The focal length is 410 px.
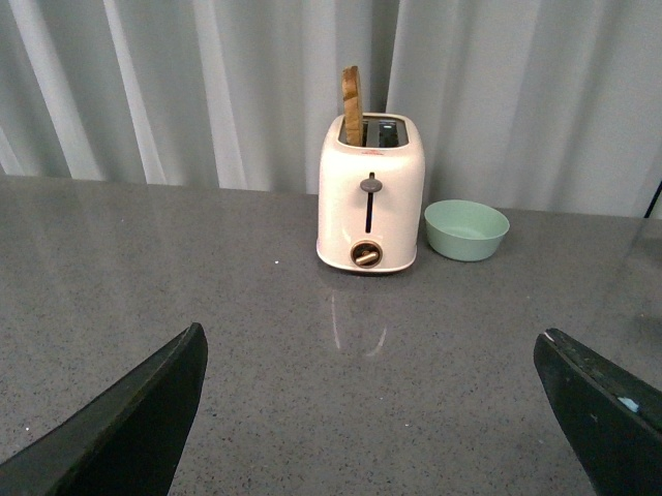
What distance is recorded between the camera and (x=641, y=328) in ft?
1.552

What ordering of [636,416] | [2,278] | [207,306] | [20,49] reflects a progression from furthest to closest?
[20,49] > [2,278] > [207,306] > [636,416]

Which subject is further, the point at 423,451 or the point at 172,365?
the point at 423,451

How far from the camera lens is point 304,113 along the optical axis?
69.9cm

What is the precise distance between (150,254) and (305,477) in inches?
15.94

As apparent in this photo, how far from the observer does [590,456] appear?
8.2cm

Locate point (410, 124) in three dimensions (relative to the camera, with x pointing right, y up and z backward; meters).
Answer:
(0.115, 0.187, -0.596)

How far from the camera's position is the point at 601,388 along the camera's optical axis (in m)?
0.078

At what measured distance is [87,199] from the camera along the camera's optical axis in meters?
0.752

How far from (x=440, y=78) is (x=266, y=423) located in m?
0.563

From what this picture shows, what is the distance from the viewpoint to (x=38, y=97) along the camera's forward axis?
0.760 m

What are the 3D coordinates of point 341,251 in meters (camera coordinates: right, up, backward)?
(0.014, 0.003, -0.521)

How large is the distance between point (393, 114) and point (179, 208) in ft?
1.311

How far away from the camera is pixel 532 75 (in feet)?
2.048

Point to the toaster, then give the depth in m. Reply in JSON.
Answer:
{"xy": [371, 192], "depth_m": 0.457}

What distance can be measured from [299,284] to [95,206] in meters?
0.445

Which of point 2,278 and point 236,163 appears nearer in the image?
point 2,278

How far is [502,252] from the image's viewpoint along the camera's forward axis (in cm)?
61.2
